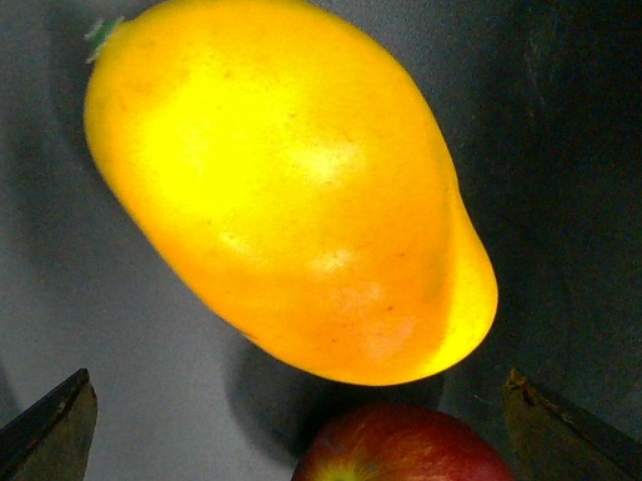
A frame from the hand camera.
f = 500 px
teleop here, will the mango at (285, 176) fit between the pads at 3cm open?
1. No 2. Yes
1

